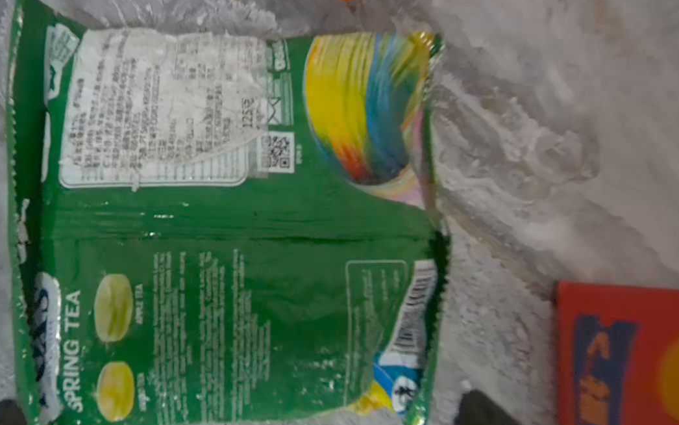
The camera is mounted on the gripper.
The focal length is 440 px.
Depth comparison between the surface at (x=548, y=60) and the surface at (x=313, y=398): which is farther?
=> The surface at (x=548, y=60).
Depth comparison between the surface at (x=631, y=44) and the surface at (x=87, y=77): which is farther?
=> The surface at (x=631, y=44).
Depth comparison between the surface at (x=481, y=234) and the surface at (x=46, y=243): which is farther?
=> The surface at (x=481, y=234).
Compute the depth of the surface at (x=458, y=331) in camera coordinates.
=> 18.7 centimetres.
